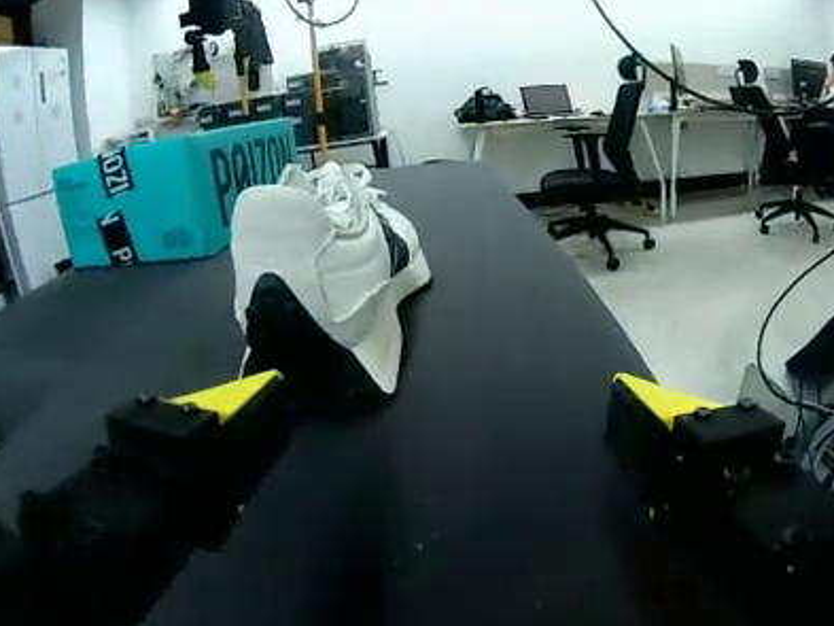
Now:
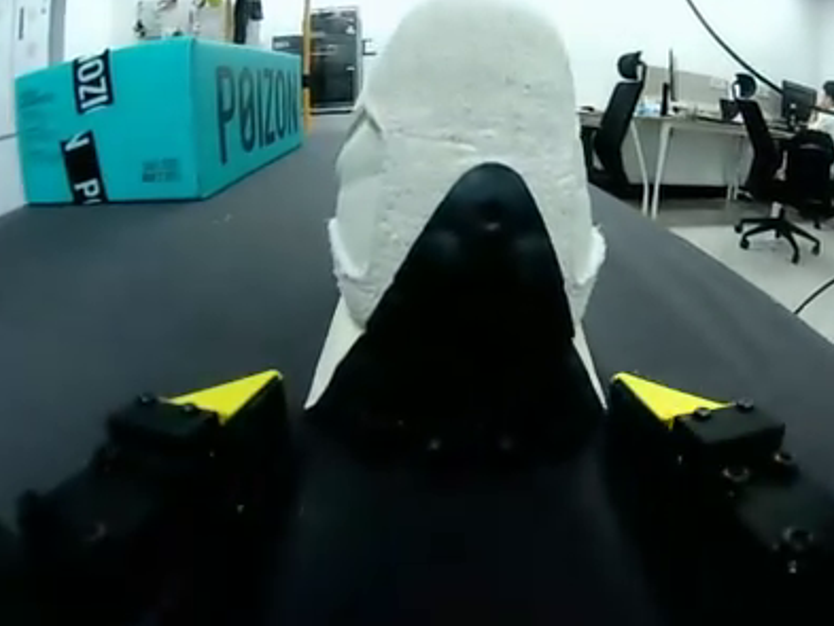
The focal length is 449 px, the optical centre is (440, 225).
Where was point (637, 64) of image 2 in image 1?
[636, 65]
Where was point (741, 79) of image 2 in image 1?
[743, 65]
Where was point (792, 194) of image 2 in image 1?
[809, 173]
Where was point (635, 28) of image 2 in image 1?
[639, 25]
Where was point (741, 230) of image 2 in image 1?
[761, 215]
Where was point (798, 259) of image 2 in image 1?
[819, 239]
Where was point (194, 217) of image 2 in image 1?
[203, 273]
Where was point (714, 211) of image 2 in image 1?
[737, 198]
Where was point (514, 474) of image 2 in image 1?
[328, 421]
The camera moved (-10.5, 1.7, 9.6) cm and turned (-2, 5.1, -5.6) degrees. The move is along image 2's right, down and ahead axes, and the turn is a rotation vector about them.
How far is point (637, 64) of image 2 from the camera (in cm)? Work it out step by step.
Match in image 1: (636, 65)
Lens distortion: too large to triangulate
Depth by eye ≈ 216.6 cm
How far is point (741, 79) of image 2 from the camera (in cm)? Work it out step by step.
Match in image 1: (743, 65)
Lens distortion: too large to triangulate
Depth by eye ≈ 219.7 cm
